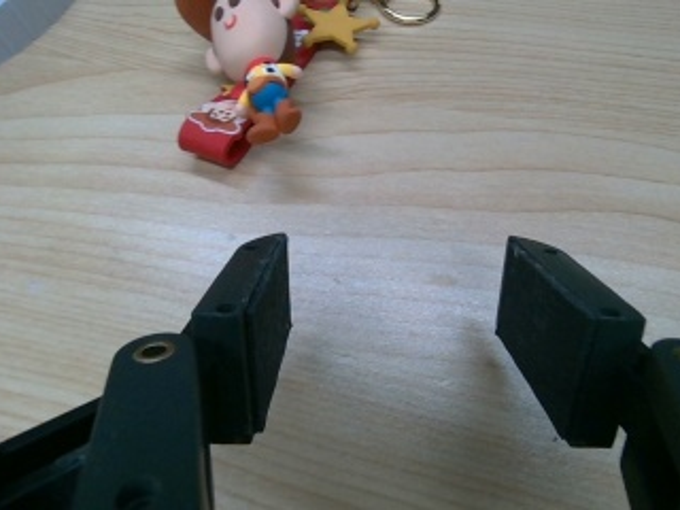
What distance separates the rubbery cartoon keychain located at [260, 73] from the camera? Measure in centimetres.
13.1
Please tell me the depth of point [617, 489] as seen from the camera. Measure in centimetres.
9.7
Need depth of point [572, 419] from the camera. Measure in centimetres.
7.2
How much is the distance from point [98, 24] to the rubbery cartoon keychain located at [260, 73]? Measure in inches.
3.9
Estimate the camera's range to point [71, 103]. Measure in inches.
6.4
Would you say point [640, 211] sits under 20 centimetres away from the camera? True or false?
True
